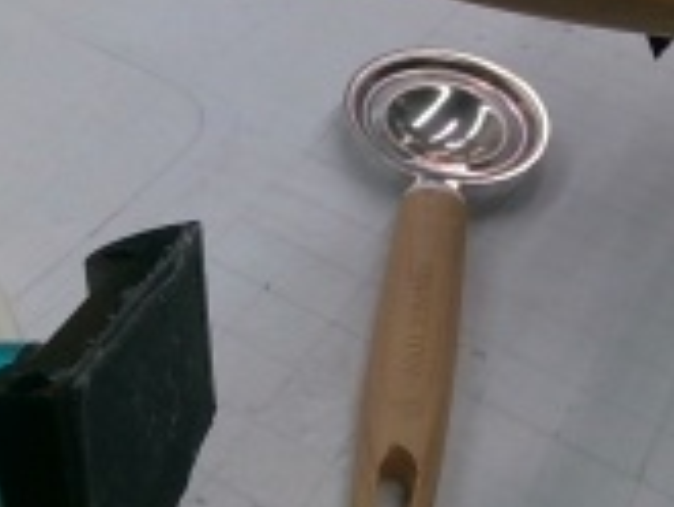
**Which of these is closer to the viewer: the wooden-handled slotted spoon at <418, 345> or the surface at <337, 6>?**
The wooden-handled slotted spoon at <418, 345>

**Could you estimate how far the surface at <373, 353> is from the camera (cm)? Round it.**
24 centimetres

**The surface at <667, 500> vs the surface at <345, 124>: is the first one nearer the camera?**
Yes

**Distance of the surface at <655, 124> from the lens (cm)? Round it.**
34 centimetres

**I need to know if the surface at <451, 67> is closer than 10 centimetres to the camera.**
No

